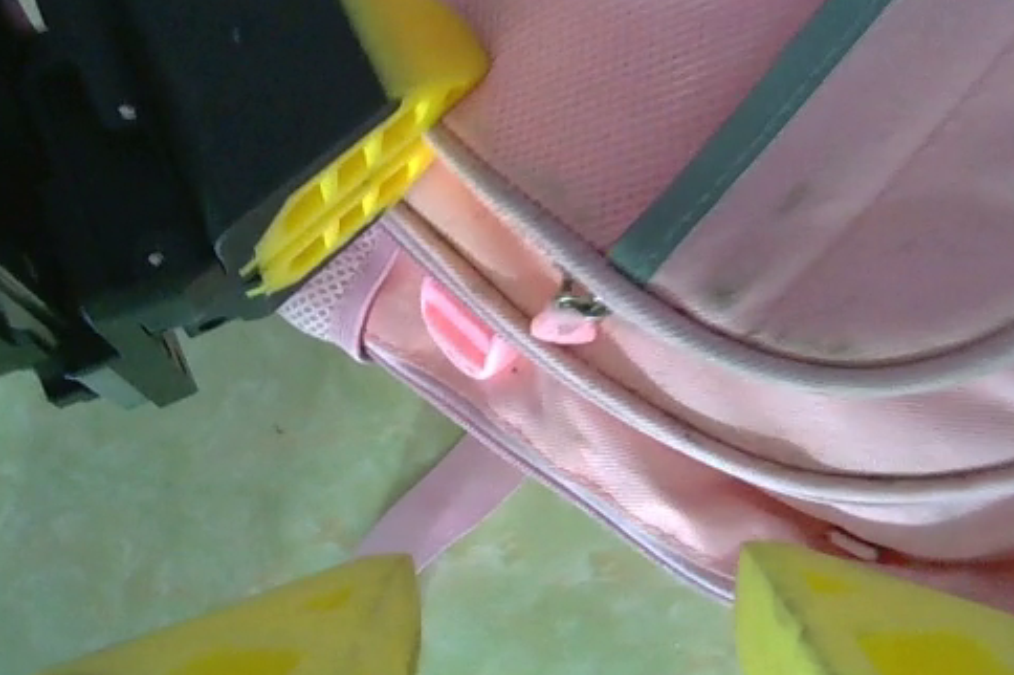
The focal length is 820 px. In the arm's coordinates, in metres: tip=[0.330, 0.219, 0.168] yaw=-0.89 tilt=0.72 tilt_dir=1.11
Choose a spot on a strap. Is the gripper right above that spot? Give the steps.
Strap: pixel (474, 481)
Where the gripper would land: (726, 510)
Error right in the image ≈ -0.086 m
Error up in the image ≈ 0.004 m
Image right, in the arm's axes = (cos(yaw), sin(yaw)) = (cos(-0.89), sin(-0.89)) = (0.629, -0.777)
Image up, in the arm's axes = (-sin(yaw), cos(yaw)) = (0.777, 0.629)
Move = error right × image right + error up × image up = -0.086 × (0.629, -0.777) + 0.004 × (0.777, 0.629) = (-0.051, 0.069) m
Goal = tip + move = (0.330, 0.219) + (-0.051, 0.069) = (0.279, 0.288) m
Distance to move = √((-0.051)² + 0.069²) = 0.086 m
Lined up (within 0.02 m)? 0.086 ≥ 0.02, so no
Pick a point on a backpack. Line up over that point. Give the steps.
Backpack: pixel (809, 235)
Where the gripper would land: (726, 510)
Error right in the image ≈ 0.026 m
Error up in the image ≈ 0.048 m
Image right, in the arm's axes = (cos(yaw), sin(yaw)) = (cos(-0.89), sin(-0.89)) = (0.629, -0.777)
Image up, in the arm's axes = (-sin(yaw), cos(yaw)) = (0.777, 0.629)
Move = error right × image right + error up × image up = 0.026 × (0.629, -0.777) + 0.048 × (0.777, 0.629) = (0.054, 0.010) m
Goal = tip + move = (0.330, 0.219) + (0.054, 0.010) = (0.384, 0.229) m
Distance to move = √(0.054² + 0.010²) = 0.055 m
Lined up before the move (within 0.02 m)? 0.055 ≥ 0.02, so no
